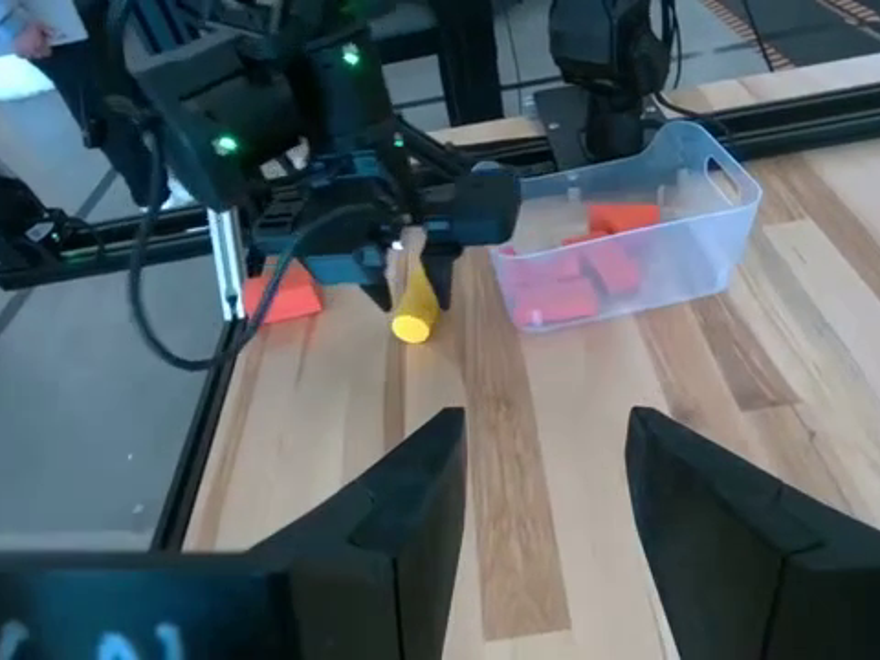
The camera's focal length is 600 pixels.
1. An arrow drawn on the photo from the red block near <550, 301> to the yellow cylinder near <417, 312> points which way horizontally, left or right?
[a] left
[b] right
[a]
2. Which sits closer to the frame's left border: the yellow cylinder near <417, 312> or the red block near <550, 301>?
[a] the yellow cylinder
[b] the red block
[a]
